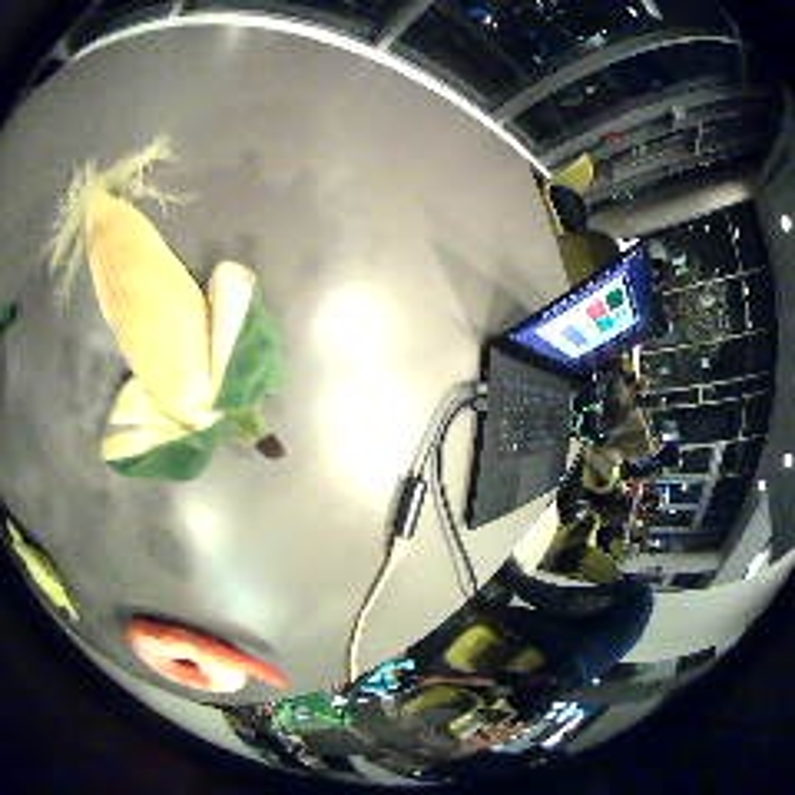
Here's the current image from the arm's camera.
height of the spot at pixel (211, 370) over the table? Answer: It's 6.3cm up.
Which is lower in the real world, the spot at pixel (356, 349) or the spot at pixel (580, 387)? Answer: The spot at pixel (356, 349) is lower.
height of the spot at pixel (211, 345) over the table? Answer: Its height is 6.1cm.
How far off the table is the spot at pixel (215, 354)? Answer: Its height is 6.5cm.
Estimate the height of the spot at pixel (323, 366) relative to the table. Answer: It's 0.0cm up.
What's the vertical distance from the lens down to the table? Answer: The camera is at 20.2cm.
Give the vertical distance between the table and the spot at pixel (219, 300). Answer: It's 6.1cm up.
